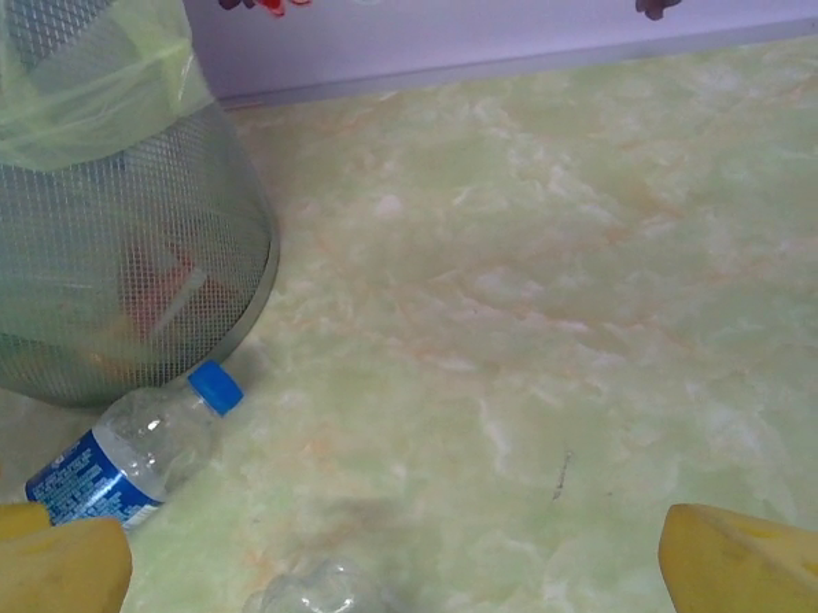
By how much, and which way, is the bottle at column 151, row 439 off to the side of the gripper?
(A) right 123 mm
(B) left 123 mm
B
Would the hand remain short of the bottle at column 151, row 439 following a 110 mm forward move along its axis?
(A) No
(B) Yes
B
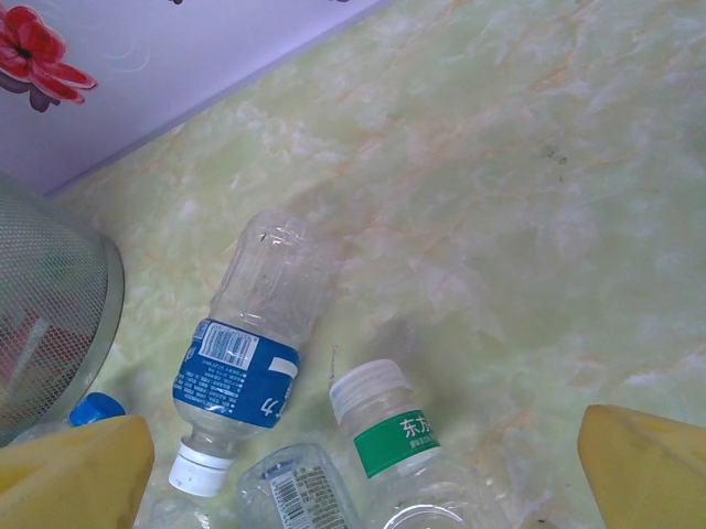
By how much, and which way, is the white-capped bottle at column 423, row 489 off to the side of the gripper?
(A) left 26 mm
(B) right 26 mm
B
Would the hand remain short of the white-capped bottle at column 423, row 489 following a 31 mm forward move along its axis?
(A) No
(B) Yes
B
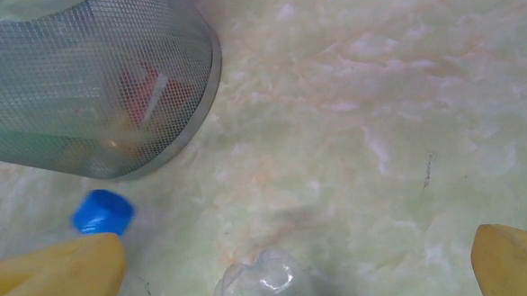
By how much, and which way, is the bottle at column 268, row 291 off to the side of the gripper? No need to be exact.
left 16 mm
Would the hand remain short of the bottle at column 268, row 291 following a 200 mm forward move along its axis?
(A) Yes
(B) No
B
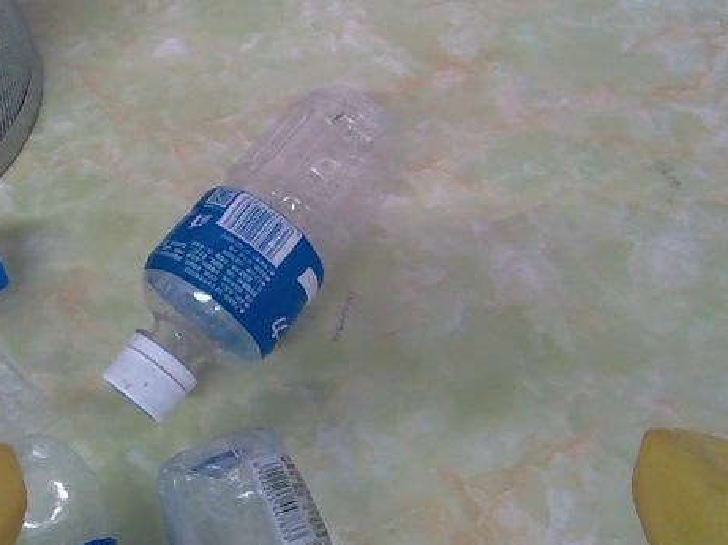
By how much, and which way, is the bottle at column 228, row 281 off to the side of the gripper?
(A) right 34 mm
(B) left 34 mm
B
Would the hand remain short of the bottle at column 228, row 281 following a 200 mm forward move along its axis?
(A) Yes
(B) No
B
